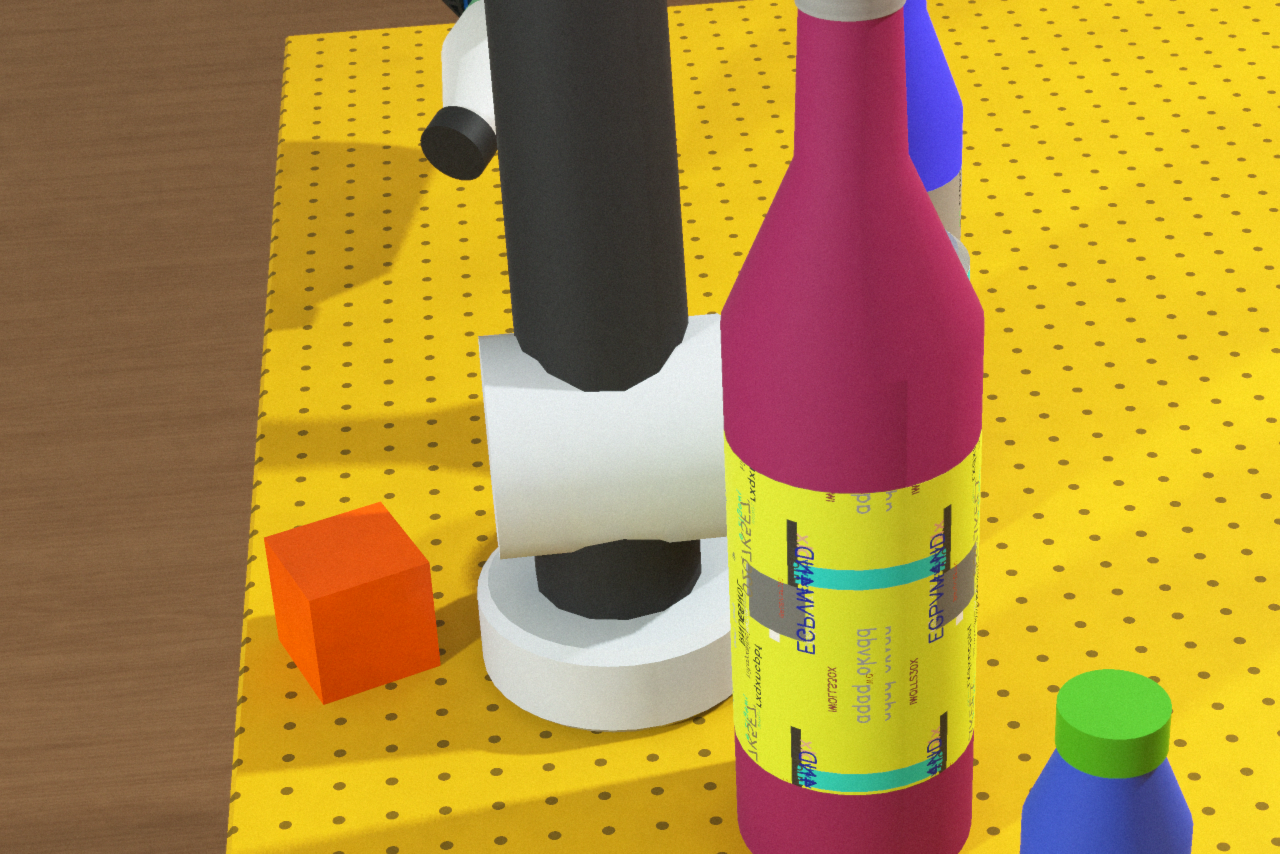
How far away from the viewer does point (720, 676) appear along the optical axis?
89.7cm

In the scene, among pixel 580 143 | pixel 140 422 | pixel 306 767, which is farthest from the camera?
pixel 140 422

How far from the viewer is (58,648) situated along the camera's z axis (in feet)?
8.218

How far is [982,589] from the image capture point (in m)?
0.958

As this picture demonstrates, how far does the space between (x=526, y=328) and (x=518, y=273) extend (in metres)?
0.018

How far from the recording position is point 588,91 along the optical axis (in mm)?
823

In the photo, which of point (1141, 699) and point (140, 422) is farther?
point (140, 422)

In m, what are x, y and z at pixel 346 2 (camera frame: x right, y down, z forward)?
(-0.428, -0.618, 3.829)

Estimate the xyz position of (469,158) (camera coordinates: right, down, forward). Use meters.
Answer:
(-0.071, -0.112, 1.098)

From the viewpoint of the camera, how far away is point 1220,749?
87.5cm

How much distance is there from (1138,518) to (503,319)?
30.2 cm

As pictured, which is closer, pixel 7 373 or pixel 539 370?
pixel 539 370

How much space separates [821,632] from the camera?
0.772 meters

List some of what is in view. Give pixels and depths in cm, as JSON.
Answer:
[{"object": "cube", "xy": [353, 602], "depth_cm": 90.3}]

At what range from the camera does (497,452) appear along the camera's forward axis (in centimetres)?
84.8

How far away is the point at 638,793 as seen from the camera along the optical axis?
86.9 centimetres

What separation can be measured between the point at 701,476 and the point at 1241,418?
0.961ft

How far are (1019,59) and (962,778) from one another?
0.615m
